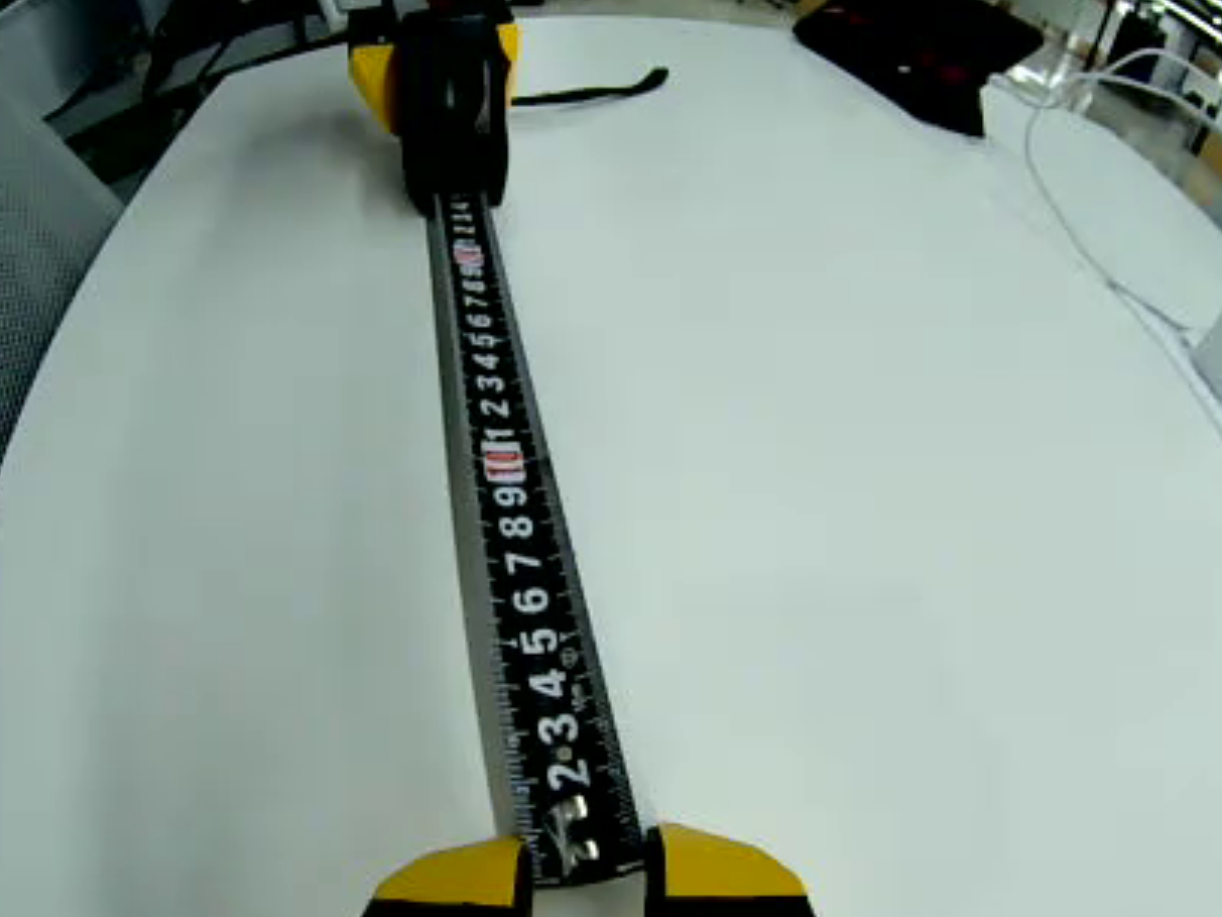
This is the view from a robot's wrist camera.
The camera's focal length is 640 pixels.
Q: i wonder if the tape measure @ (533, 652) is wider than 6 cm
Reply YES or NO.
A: NO.
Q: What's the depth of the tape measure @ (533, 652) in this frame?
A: 14.0 cm.
